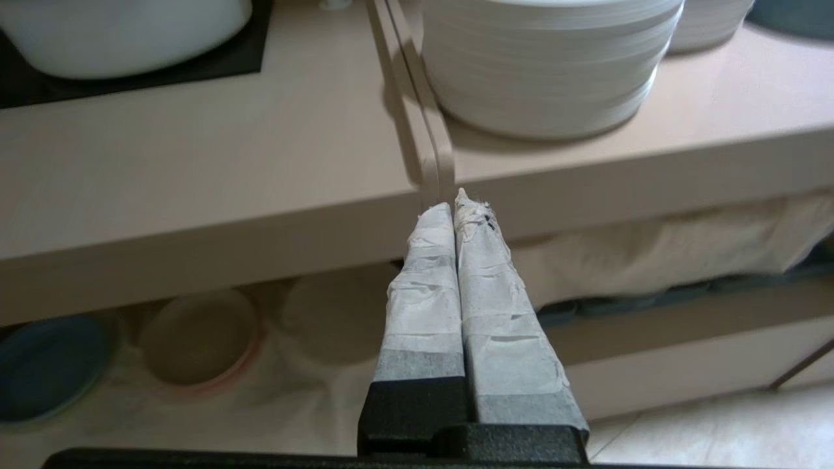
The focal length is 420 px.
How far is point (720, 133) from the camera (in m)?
0.396
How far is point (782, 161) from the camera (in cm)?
42.5
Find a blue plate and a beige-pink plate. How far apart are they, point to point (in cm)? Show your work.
Blue plate: pixel (46, 368), depth: about 72.7 cm
Beige-pink plate: pixel (198, 338), depth: about 75.1 cm
Offset across the image: about 26.1 cm
Depth offset = 75.1 - 72.7 = 2.4 cm
Distance = sqrt(offset across the image^2 + depth offset^2) = sqrt(26.1^2 + 2.4^2) = 26.2 cm
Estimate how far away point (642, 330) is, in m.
0.787
